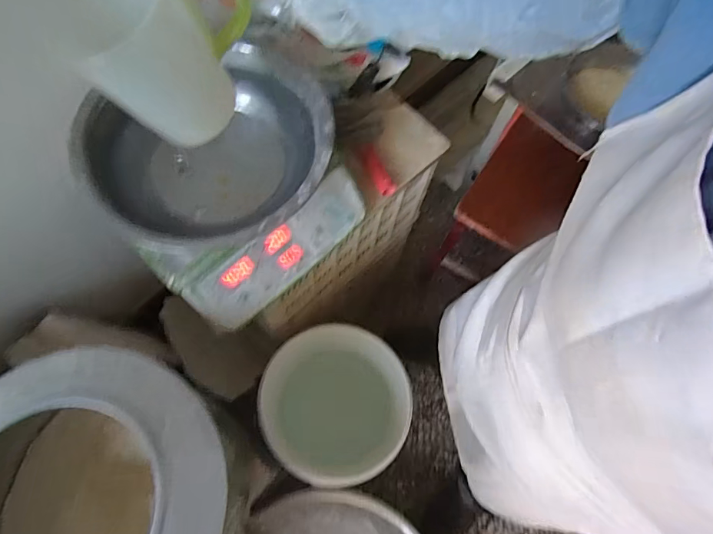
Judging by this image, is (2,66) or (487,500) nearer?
(2,66)

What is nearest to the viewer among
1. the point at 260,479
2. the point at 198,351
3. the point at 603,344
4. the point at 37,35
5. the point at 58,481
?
the point at 603,344

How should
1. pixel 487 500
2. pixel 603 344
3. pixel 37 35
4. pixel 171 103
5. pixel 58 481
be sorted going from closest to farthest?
1. pixel 603 344
2. pixel 171 103
3. pixel 37 35
4. pixel 58 481
5. pixel 487 500

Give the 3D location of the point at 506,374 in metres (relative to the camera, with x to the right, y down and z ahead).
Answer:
(0.160, 0.115, 0.474)

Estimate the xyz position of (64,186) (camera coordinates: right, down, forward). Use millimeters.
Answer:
(-537, -148, 784)

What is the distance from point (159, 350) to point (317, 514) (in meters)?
0.61

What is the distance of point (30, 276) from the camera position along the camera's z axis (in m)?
0.82

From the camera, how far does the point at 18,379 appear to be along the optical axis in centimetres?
52.7

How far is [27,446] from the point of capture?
0.67 m

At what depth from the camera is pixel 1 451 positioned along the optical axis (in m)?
0.65

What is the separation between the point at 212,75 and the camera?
46.3 cm

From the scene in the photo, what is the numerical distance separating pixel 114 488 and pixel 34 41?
2.316 ft

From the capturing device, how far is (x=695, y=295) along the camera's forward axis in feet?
0.56

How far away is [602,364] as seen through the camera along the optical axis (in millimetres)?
238

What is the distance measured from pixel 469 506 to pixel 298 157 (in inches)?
42.39

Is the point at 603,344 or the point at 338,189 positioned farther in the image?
the point at 338,189

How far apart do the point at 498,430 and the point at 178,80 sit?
0.54 m

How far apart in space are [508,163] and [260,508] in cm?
97.4

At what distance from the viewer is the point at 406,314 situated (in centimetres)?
146.8

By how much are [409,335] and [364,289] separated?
0.22 m

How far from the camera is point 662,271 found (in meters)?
0.19

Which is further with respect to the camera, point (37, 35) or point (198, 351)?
point (198, 351)

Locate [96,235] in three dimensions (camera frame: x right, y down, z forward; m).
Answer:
(-0.529, -0.065, 0.868)
